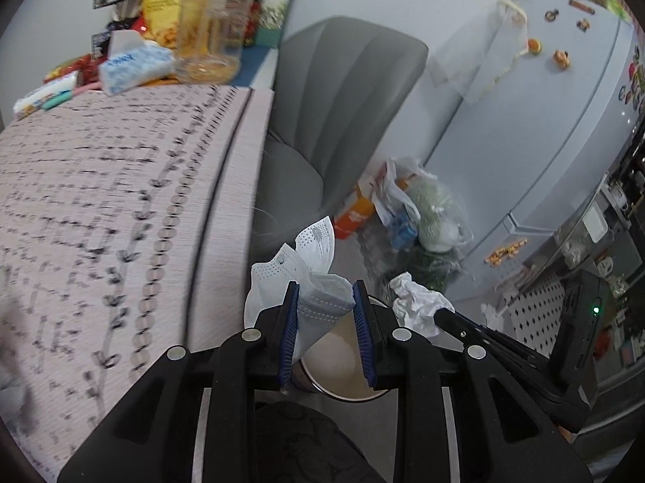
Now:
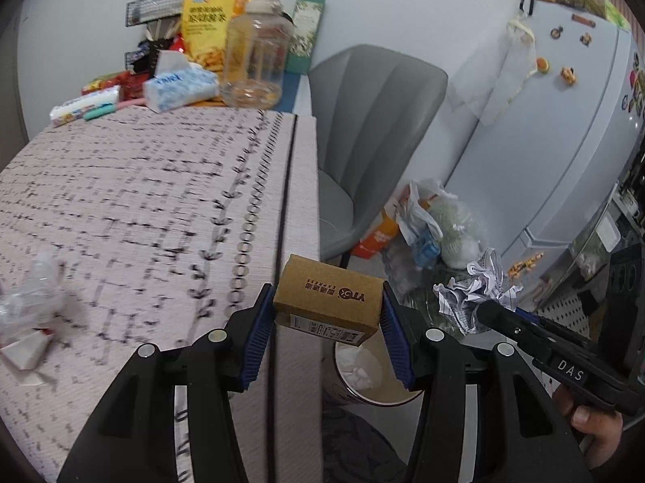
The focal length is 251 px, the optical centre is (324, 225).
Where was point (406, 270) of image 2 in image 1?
[381, 252]
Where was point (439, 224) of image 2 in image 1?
[416, 205]
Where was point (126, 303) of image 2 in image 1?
[54, 309]
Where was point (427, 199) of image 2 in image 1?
[405, 178]
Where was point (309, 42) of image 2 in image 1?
[281, 14]
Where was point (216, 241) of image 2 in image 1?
[135, 239]
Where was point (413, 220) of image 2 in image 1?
[389, 200]
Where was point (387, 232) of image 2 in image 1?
[362, 212]
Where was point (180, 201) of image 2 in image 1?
[109, 194]
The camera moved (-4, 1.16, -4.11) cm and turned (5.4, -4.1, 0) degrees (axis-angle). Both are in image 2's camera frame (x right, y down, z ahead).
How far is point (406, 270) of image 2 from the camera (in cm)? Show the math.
In image 1: (381, 252)
Lens distortion: small
Corrected for the turn = (381, 252) rotated by (-5.4, 4.1, 0) degrees = (401, 277)
Shift in y = 277 - 270 = 7 px, too small to triangulate
Depth ~ 100.9 cm
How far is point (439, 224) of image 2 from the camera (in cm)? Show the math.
In image 1: (416, 205)
Lens distortion: too large to triangulate
Depth ~ 86.5 cm
